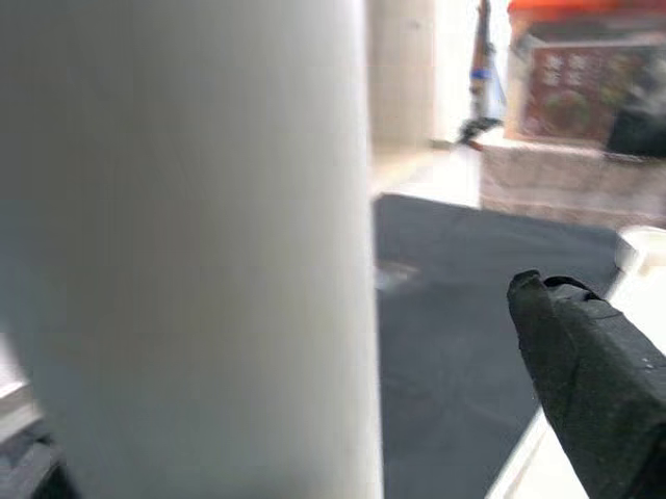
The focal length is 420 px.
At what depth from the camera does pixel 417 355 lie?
0.366 meters

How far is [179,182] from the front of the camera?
37 mm

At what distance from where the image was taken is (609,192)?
2.706 feet

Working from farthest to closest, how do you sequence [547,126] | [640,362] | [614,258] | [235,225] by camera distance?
1. [547,126]
2. [614,258]
3. [640,362]
4. [235,225]

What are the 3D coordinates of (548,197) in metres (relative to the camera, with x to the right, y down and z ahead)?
(0.448, -0.103, 0.892)

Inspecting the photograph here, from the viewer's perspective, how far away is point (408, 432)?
296mm

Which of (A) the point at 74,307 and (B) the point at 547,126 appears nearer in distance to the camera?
(A) the point at 74,307

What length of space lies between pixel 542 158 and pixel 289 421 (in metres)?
0.954

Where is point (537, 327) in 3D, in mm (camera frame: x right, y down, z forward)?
(40, 16, 84)

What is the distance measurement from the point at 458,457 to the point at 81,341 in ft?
0.944

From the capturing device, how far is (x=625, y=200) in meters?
0.813

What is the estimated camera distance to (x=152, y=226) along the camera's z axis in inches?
1.49

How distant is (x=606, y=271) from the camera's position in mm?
463

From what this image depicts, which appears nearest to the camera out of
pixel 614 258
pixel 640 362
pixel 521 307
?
pixel 640 362

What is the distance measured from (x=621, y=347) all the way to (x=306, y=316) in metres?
0.054

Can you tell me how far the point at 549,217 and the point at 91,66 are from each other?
0.994 metres

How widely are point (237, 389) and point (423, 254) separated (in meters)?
0.495

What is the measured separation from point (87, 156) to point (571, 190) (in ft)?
3.194

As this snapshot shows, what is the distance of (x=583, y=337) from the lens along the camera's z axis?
0.072m

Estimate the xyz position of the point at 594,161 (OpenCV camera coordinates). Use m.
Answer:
(0.504, -0.165, 0.825)

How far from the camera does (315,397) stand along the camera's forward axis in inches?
1.99

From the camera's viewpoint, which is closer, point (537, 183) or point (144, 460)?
point (144, 460)
